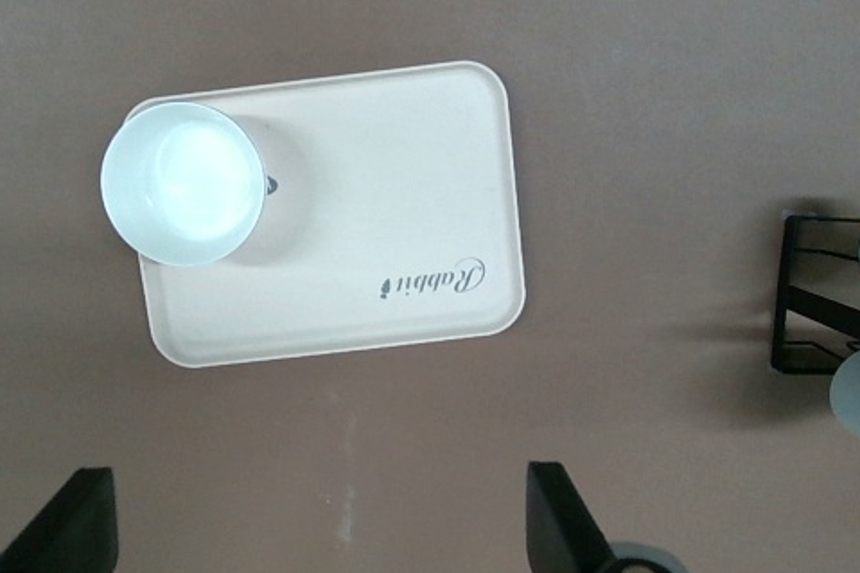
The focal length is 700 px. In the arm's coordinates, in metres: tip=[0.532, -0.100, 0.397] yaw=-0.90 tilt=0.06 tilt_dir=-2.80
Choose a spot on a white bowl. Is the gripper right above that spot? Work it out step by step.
White bowl: pixel (180, 178)
Spot straight below the gripper: (365, 221)
Offset right in the image ≈ -0.142 m
Offset up in the image ≈ 0.038 m
Image right, in the arm's axes = (cos(yaw), sin(yaw)) = (cos(-0.90), sin(-0.90)) = (0.622, -0.783)
Image up, in the arm's axes = (-sin(yaw), cos(yaw)) = (0.783, 0.622)
Move = offset right · image right + offset up · image up = -0.142 · (0.622, -0.783) + 0.038 · (0.783, 0.622) = (-0.059, 0.135) m
Target = tip + move = (0.532, -0.100) + (-0.059, 0.135) = (0.473, 0.035) m
Length of the move = √((-0.059)² + 0.135²) = 0.147 m
Lined up (within 0.02 m)? 0.147 ≥ 0.02, so no
